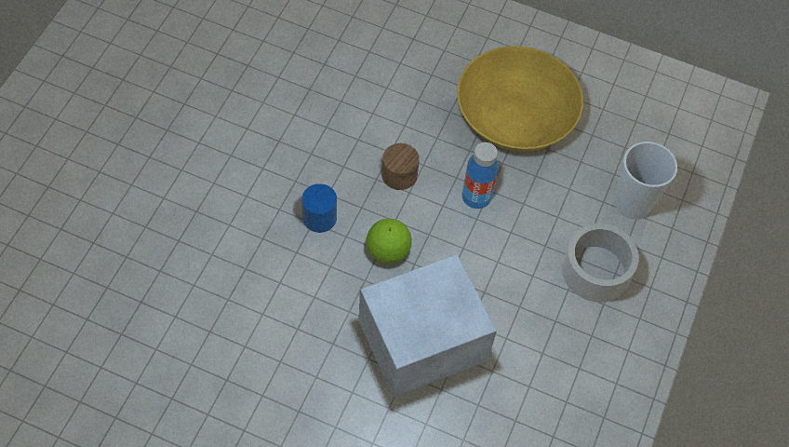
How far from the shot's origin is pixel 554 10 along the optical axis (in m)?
3.00

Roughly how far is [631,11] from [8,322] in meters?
1.99

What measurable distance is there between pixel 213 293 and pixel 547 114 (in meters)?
0.55

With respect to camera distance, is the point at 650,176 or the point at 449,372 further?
the point at 650,176

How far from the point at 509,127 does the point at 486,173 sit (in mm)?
163

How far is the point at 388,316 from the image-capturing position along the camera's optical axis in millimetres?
1430

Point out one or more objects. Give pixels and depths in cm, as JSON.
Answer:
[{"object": "bowl", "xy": [519, 98], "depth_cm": 171.4}, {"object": "bottle", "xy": [480, 176], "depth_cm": 155.2}]

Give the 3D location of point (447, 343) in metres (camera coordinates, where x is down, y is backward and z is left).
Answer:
(0.145, -1.416, -0.065)

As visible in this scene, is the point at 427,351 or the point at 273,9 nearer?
the point at 427,351

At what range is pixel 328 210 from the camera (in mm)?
1549

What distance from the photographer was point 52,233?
157.1 centimetres

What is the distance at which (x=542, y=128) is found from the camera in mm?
1687

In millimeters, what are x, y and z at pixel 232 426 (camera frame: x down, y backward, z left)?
(252, -1447, 201)

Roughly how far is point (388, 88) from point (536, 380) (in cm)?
49.3

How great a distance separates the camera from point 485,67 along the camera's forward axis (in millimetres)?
1702

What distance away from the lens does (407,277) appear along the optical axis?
57.38 inches

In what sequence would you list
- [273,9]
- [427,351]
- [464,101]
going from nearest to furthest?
[427,351] < [464,101] < [273,9]

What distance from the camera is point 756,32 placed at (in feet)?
9.84
